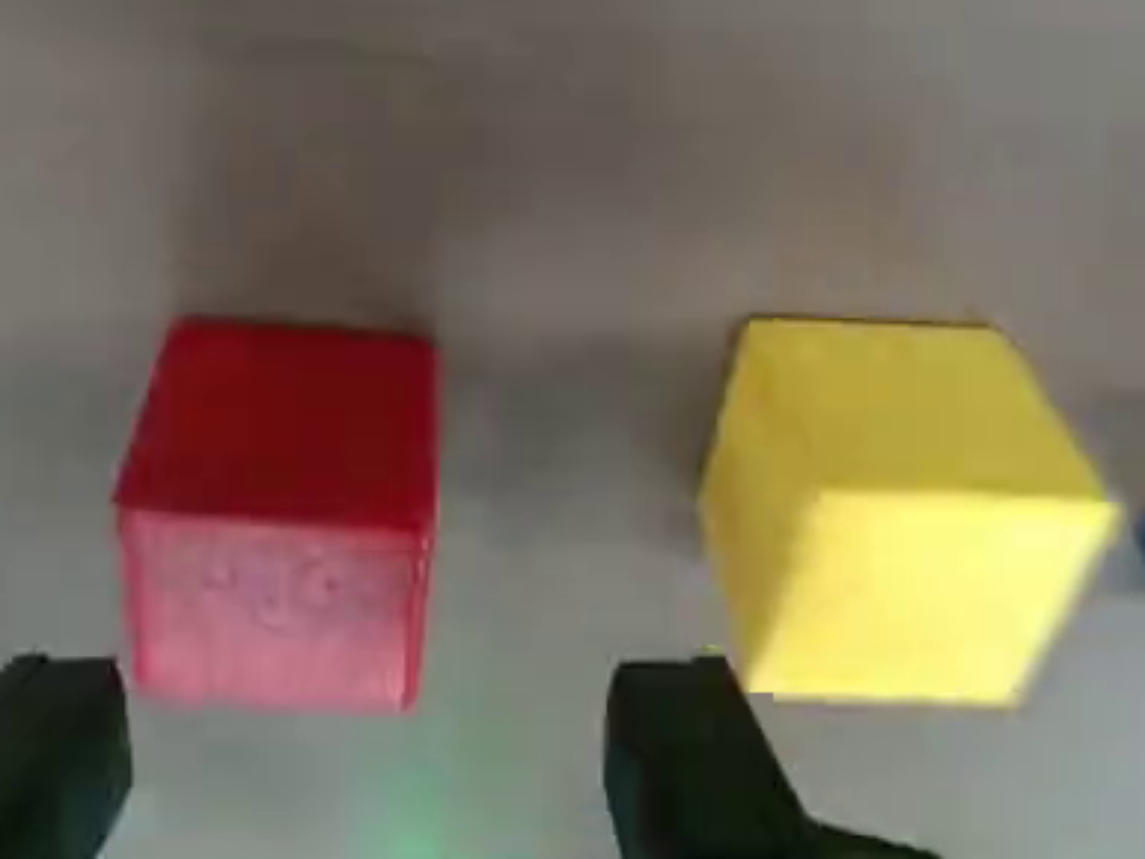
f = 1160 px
(1) To end up at the red cube @ (278, 474), should the yellow cube @ (905, 512) be nudged left or right?
Solution: left
(2) Does the red cube @ (278, 474) measure less than 0.02 metres in width? Yes or no?
Solution: no
